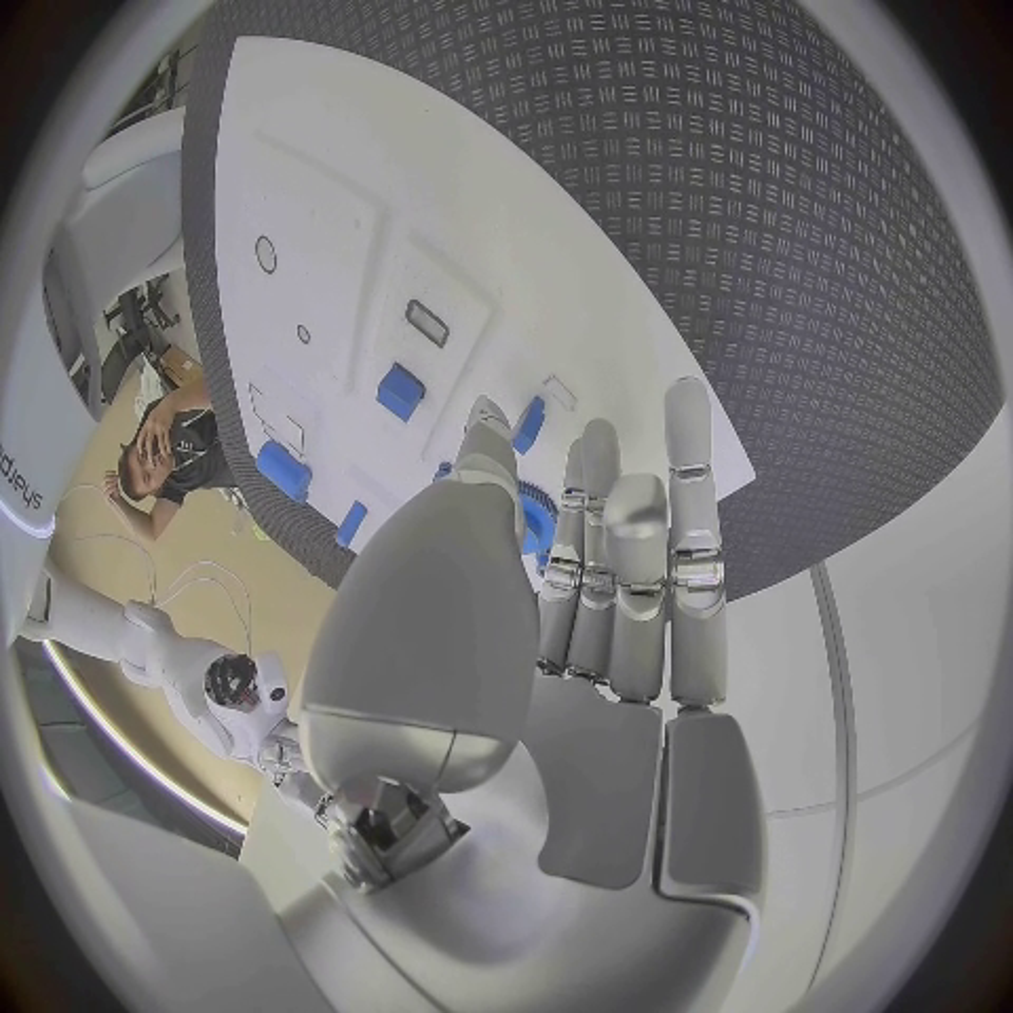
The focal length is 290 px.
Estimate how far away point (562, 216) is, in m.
0.094
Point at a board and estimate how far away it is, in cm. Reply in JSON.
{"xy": [338, 235], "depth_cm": 10.5}
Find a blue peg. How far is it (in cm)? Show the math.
Pixel: (404, 389)
Endpoints: (382, 378), (416, 404)
Size in the image = sqrt((416 - 382)^2 + (404 - 378)^2) = 43 px
Actual size: about 2.3 cm
Distance = focal length * actual size / size in the image = 290 * 2.3 / 43 = 15.5 cm
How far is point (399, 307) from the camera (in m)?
0.126
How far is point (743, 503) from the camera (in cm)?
15.6
